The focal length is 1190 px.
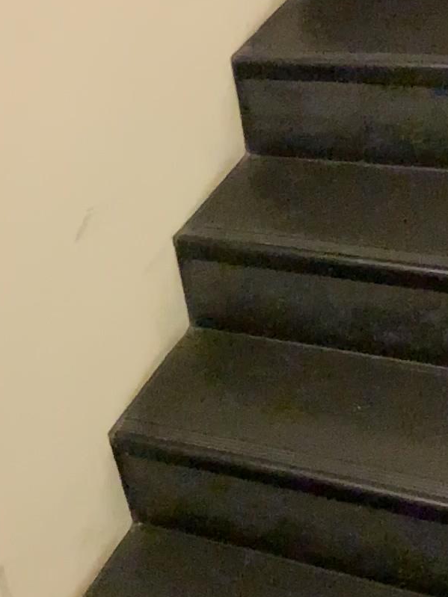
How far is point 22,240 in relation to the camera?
146 cm

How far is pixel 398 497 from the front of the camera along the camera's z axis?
152cm

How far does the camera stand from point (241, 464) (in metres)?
1.62

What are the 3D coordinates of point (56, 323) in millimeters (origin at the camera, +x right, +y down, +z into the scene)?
(-220, 34, 1550)

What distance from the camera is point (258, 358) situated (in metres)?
1.78

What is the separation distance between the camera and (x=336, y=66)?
185 centimetres

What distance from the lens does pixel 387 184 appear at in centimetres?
183

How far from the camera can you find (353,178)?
73.3 inches

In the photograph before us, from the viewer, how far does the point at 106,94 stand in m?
1.58

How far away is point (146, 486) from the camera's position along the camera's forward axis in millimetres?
1708

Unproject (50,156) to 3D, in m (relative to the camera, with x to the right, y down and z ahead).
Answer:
(-0.22, -0.18, 1.49)
